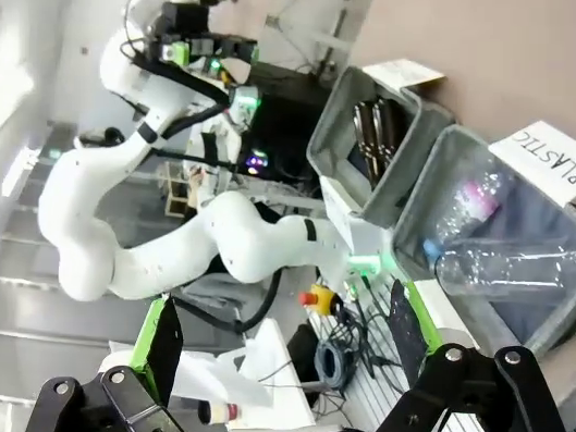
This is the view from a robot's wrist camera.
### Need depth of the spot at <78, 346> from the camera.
roughly 113.1 inches

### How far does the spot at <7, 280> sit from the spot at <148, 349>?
roughly 149.6 inches

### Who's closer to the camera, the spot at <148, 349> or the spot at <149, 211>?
the spot at <148, 349>

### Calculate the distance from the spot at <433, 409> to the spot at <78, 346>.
roughly 136.3 inches

